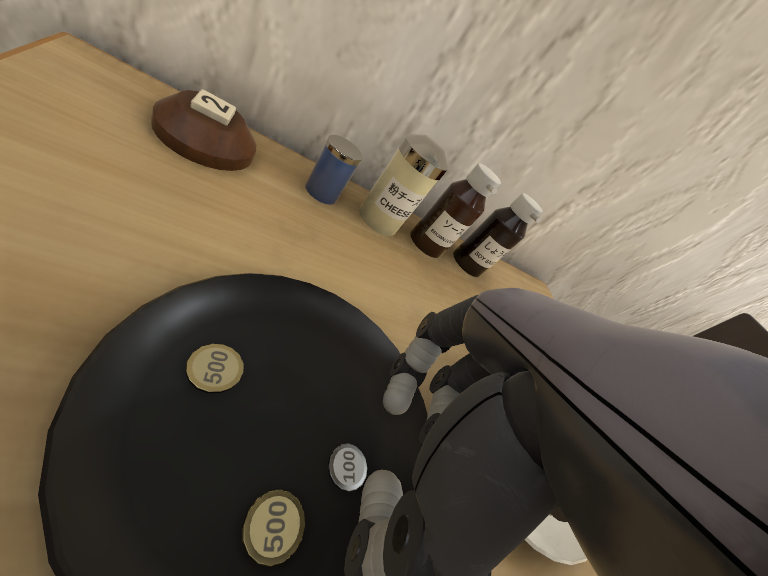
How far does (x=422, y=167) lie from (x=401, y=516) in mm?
277

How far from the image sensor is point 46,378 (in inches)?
5.32

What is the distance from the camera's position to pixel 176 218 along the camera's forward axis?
0.22 m

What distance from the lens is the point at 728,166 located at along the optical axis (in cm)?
43.5

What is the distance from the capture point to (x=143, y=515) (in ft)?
0.39

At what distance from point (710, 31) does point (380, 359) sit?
452 mm

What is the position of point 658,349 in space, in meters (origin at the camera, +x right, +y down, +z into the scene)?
(0.044, 0.010, 0.053)

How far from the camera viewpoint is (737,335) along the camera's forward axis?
0.51 metres

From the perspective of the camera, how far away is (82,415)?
0.394 feet

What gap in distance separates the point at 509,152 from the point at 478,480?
0.41 meters

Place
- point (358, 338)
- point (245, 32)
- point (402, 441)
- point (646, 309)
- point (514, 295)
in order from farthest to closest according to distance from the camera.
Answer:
1. point (646, 309)
2. point (245, 32)
3. point (358, 338)
4. point (402, 441)
5. point (514, 295)

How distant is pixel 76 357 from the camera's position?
0.475 feet

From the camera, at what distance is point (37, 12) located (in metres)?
0.27

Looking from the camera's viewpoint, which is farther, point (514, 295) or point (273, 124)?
point (273, 124)

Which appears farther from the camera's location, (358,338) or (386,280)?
(386,280)

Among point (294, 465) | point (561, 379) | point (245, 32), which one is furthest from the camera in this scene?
point (245, 32)

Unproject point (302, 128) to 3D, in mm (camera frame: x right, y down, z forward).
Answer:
(-90, -176, 359)

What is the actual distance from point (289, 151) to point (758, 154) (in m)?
0.60

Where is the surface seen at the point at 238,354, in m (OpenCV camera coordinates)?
(-0.077, 0.035, 0.173)

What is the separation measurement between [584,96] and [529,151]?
0.238ft

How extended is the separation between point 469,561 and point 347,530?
0.341 feet

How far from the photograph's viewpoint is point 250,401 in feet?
0.54
